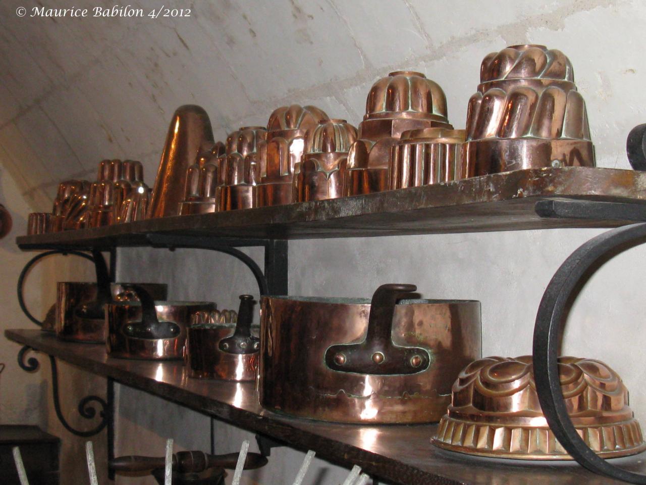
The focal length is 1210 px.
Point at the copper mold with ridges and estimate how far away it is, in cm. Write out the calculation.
Location: (526, 114)
Edge pixels: (509, 170), (545, 47)
Apparent size = sqrt((545 - 509)^2 + (170 - 47)^2) = 128 px
True size ≈ 14.8 cm
Depth = focal length * true size / apparent size = 1210 * 14.8 / 128 = 139.9 cm
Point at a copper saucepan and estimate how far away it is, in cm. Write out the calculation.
Location: (365, 354)
Edge pixels: (260, 362), (479, 346)
Apparent size = sqrt((479 - 260)^2 + (362 - 346)^2) = 220 px
True size ≈ 28.5 cm
Depth = focal length * true size / apparent size = 1210 * 28.5 / 220 = 156.8 cm
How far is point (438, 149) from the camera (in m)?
1.467
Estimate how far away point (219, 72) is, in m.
2.277
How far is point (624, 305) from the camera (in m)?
1.533
